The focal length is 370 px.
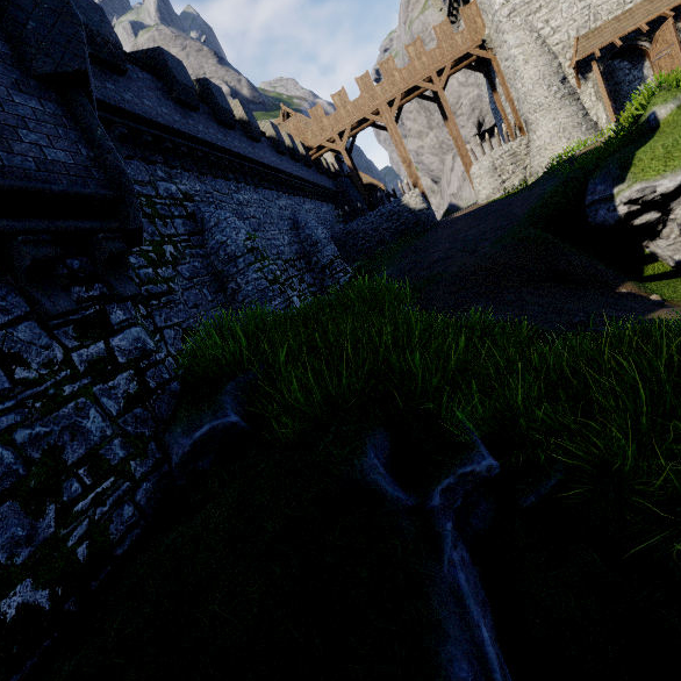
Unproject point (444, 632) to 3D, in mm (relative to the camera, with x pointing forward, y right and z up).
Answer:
(2310, 630, -1766)

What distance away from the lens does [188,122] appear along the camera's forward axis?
45.4ft

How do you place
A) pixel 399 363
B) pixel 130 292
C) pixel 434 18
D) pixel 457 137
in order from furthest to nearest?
1. pixel 434 18
2. pixel 457 137
3. pixel 130 292
4. pixel 399 363

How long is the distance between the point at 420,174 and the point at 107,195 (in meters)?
75.3

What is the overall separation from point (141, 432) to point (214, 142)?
47.5 feet

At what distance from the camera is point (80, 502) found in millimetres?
3674

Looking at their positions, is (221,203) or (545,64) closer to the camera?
(221,203)

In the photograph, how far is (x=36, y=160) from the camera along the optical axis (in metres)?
4.07

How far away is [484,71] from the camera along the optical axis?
2736 cm

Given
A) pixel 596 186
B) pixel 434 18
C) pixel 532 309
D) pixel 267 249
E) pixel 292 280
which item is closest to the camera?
pixel 532 309

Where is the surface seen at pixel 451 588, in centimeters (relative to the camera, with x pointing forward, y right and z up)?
(260, 76, -169)

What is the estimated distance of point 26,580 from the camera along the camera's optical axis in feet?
10.2

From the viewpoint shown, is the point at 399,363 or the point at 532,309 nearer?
the point at 399,363

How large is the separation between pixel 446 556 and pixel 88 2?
50.1ft

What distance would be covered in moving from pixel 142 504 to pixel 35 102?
193 inches

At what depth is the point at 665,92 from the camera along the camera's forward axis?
13155mm

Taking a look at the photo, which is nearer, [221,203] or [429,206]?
[221,203]

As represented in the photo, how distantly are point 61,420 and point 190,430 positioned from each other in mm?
1248

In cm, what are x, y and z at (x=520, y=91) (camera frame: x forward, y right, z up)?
(2313, 1138, 1584)

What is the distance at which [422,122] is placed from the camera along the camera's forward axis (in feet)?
199

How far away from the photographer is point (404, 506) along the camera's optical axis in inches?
123

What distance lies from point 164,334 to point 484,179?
2543 cm

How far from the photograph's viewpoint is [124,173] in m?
5.05
